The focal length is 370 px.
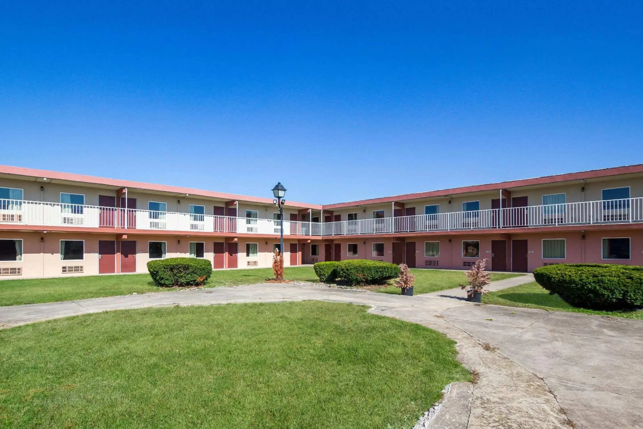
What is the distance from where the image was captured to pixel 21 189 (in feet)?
64.8

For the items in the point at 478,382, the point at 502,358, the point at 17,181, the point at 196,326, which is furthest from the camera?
the point at 17,181

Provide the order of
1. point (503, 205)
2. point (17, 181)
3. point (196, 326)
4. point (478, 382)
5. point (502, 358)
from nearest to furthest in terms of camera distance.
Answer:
point (478, 382) < point (502, 358) < point (196, 326) < point (17, 181) < point (503, 205)

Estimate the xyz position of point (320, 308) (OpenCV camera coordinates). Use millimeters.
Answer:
(-14, 2389, 9531)

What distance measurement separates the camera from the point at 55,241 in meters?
20.5

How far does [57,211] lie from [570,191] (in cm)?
2819

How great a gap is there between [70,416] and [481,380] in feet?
14.7

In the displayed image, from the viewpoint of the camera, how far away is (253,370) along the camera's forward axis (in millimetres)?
4906

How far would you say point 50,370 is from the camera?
196 inches

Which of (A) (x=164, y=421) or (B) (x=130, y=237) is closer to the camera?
(A) (x=164, y=421)

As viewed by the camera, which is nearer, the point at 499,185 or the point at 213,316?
the point at 213,316

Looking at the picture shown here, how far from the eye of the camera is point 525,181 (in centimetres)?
2141

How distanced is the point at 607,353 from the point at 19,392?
7803 millimetres

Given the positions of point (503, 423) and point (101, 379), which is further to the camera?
point (101, 379)

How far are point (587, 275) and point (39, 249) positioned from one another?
957 inches

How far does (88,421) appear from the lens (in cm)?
358

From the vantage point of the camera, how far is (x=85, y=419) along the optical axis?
11.9 feet

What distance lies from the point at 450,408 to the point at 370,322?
392 centimetres

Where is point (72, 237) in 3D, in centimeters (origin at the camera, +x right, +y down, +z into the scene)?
(-1408, 132, 2103)

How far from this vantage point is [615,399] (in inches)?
153

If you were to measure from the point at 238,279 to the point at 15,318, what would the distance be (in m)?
10.5

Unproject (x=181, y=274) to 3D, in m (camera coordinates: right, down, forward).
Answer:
(-5.57, 2.38, 14.83)

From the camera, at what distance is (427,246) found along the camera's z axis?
90.5ft
